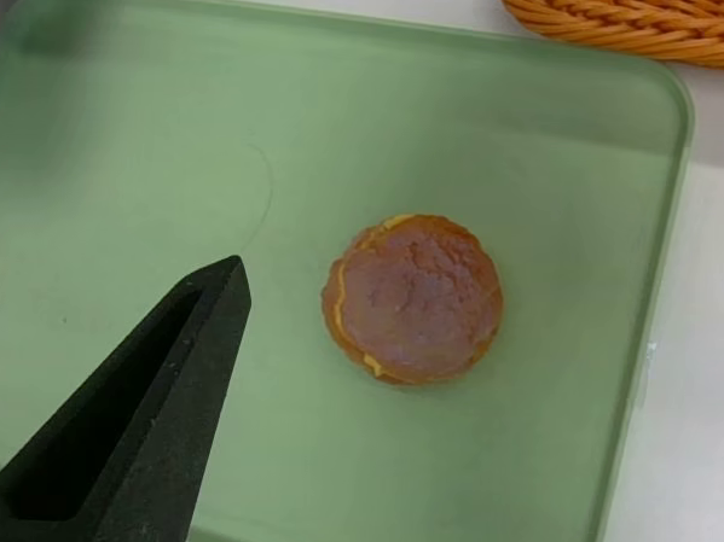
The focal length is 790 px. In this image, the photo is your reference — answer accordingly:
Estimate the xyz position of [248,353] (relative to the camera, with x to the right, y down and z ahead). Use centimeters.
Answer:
(-5.4, 4.1, 39.5)

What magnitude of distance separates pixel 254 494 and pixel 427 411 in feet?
0.303

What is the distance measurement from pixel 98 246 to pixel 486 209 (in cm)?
20.8

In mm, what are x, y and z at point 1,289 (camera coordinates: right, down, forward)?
(-191, 11, 453)

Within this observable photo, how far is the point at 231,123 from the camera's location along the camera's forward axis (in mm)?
430

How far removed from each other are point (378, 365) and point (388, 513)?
0.074 m

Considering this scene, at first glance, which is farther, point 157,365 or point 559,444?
point 559,444

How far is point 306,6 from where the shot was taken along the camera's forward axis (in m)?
0.433

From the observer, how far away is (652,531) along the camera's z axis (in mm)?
314

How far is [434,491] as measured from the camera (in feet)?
1.141

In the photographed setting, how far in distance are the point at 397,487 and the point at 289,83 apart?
214 millimetres

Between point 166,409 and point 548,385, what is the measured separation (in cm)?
27.6

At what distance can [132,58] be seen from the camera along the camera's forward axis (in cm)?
46.1

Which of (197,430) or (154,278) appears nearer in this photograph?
(197,430)

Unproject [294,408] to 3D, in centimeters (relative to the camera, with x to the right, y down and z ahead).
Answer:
(-3.1, 6.6, 38.0)

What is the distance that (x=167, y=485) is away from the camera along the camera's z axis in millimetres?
89

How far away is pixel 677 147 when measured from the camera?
348 millimetres

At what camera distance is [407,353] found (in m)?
0.319

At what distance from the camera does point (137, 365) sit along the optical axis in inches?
3.73

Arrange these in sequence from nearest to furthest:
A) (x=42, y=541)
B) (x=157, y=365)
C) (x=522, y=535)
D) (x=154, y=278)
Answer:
(x=42, y=541), (x=157, y=365), (x=522, y=535), (x=154, y=278)

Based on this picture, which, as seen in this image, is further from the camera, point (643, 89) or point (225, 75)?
point (225, 75)

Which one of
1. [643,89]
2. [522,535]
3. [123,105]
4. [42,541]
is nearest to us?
[42,541]

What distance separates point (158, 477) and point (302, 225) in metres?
0.318
